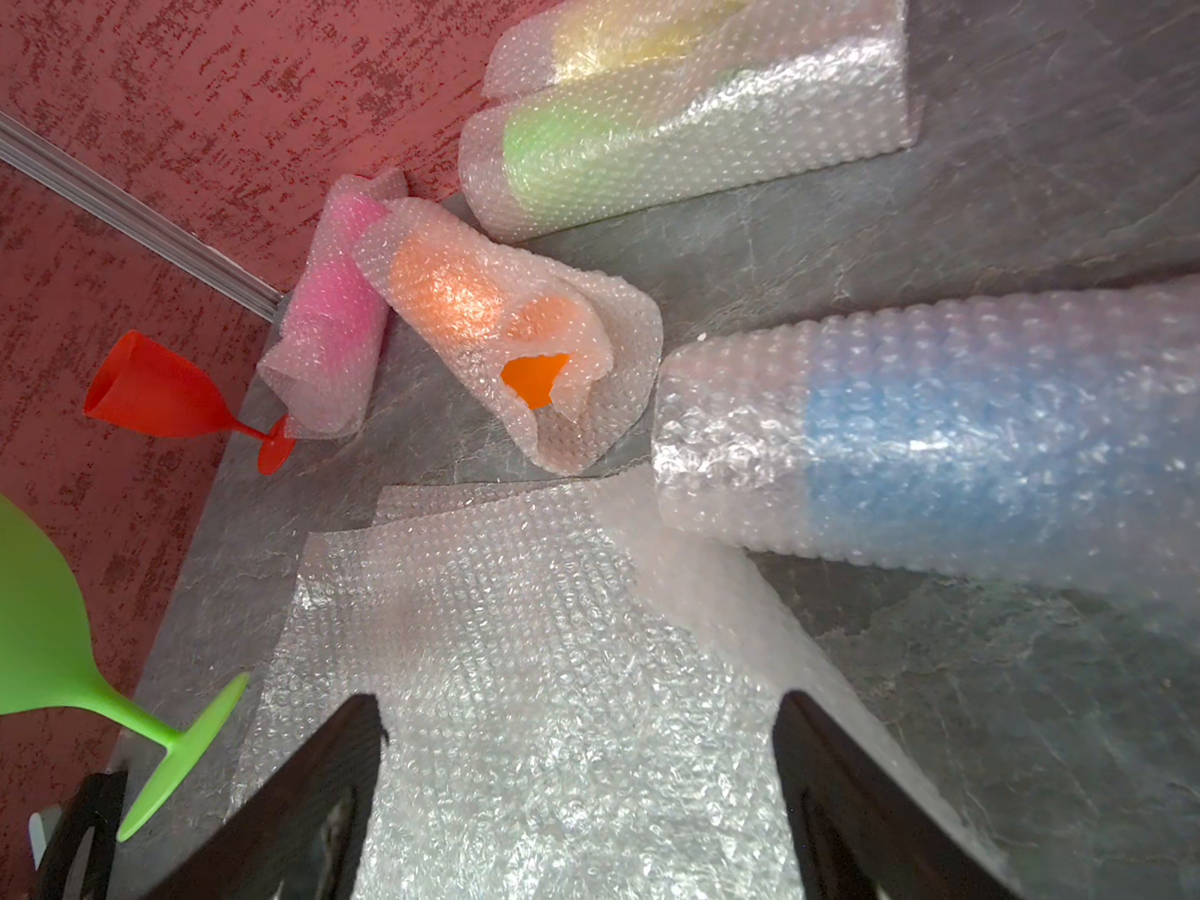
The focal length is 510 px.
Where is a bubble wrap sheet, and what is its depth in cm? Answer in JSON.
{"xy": [784, 95], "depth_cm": 26.8}
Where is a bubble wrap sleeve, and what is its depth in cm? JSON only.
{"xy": [319, 364], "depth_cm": 45.3}
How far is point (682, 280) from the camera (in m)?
0.35
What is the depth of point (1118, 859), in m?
0.16
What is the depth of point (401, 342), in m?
0.53
